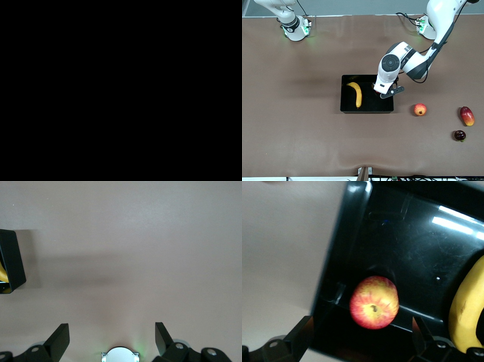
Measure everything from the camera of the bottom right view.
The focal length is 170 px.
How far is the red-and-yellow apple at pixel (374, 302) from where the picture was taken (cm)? about 22.5 centimetres
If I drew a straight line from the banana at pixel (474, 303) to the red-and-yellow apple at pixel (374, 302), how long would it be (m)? about 0.143 metres
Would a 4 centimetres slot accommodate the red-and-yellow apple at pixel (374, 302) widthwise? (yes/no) no
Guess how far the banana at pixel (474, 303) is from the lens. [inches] about 9.4 inches
